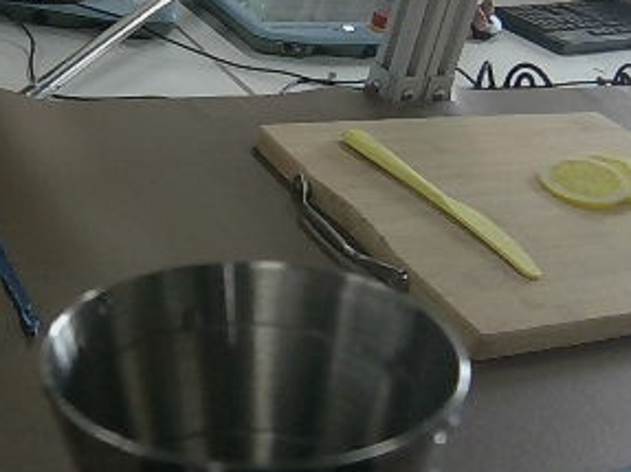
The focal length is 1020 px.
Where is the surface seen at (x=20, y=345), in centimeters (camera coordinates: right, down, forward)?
(-13.5, 5.1, 46.2)

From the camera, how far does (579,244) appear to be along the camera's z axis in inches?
25.73

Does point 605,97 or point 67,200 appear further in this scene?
point 605,97

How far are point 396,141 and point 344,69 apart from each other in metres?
0.454

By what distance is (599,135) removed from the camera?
83.0 centimetres

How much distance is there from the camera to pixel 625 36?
4.941 feet

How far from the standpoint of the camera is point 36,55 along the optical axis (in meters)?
1.001

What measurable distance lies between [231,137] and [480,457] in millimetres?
307

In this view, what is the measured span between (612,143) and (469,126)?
117mm

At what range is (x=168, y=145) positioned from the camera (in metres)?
0.670

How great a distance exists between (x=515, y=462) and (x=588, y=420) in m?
0.060

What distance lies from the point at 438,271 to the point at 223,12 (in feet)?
2.304

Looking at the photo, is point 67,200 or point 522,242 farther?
point 522,242

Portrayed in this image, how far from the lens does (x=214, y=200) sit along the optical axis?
2.050 feet

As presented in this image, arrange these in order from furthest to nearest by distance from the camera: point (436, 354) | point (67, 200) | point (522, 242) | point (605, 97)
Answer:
point (605, 97) → point (522, 242) → point (67, 200) → point (436, 354)

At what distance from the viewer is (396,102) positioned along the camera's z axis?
2.682ft

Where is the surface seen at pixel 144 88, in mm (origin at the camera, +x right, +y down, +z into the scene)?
(-169, -146, 998)

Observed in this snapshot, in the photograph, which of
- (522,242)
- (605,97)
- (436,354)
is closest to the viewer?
(436,354)

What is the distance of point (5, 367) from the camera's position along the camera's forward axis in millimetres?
446

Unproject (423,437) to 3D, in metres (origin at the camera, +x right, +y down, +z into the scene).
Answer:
(0.019, 0.037, 0.197)

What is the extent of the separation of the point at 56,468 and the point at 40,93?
548 mm

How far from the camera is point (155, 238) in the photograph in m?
0.570

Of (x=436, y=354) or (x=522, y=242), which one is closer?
(x=436, y=354)
